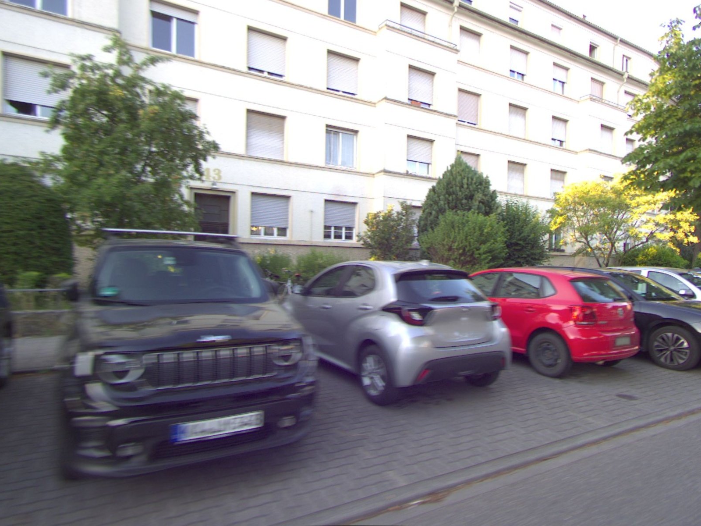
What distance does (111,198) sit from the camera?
959 centimetres

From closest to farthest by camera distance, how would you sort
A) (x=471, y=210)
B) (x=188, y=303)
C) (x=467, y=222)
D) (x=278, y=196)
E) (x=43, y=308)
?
(x=188, y=303) < (x=43, y=308) < (x=467, y=222) < (x=471, y=210) < (x=278, y=196)

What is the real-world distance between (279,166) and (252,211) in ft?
6.57

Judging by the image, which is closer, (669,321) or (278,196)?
(669,321)

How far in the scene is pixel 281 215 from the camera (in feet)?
56.7

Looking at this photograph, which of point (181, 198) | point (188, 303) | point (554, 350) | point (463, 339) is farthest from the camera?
point (181, 198)

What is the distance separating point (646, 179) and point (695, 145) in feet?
8.99

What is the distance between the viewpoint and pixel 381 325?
14.7 ft

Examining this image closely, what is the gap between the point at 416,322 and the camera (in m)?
4.44

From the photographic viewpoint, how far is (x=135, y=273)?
4.43 meters

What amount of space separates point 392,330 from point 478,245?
33.1ft

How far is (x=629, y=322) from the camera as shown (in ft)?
20.9

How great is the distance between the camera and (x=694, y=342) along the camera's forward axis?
6.30 metres

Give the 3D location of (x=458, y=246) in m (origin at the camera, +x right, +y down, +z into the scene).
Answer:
(3.52, -0.52, 14.00)

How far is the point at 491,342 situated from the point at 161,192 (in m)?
8.84

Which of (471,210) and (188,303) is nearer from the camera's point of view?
(188,303)

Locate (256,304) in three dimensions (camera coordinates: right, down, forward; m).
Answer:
(-0.80, 0.34, 3.68)

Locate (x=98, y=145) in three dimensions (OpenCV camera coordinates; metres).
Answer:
(-5.61, -2.52, 9.75)

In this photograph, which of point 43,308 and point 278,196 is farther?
point 278,196

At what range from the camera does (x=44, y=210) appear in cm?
873

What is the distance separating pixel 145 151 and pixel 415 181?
1185 centimetres

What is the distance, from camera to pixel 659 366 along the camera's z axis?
647 centimetres

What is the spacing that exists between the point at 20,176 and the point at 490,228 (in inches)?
480
